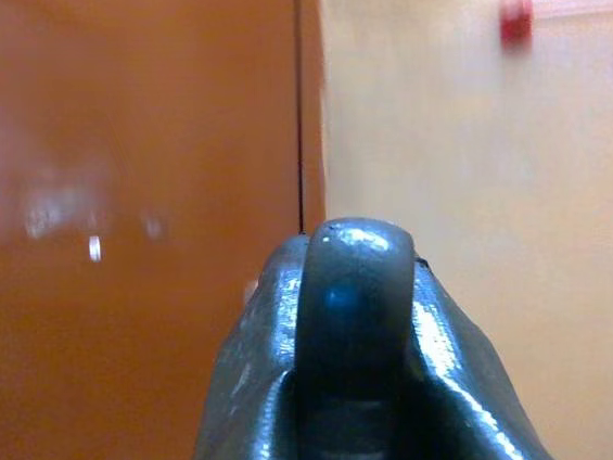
Report the depth value at the spot at (446, 35).
(A) 0.964 metres (B) 2.126 metres (C) 1.431 metres (D) 0.649 metres
D
For this photo, is the spot at (383, 79) or the spot at (369, 423) closer to the camera?
(A) the spot at (383, 79) (B) the spot at (369, 423)
B
How far away does the spot at (464, 0) sit from the point where this was shot?
(A) 0.385 metres (B) 0.642 metres (C) 0.230 metres
B
Checking: how far is the spot at (369, 423) from the spot at (446, 35)?
(A) 0.696 metres (B) 0.489 metres
A
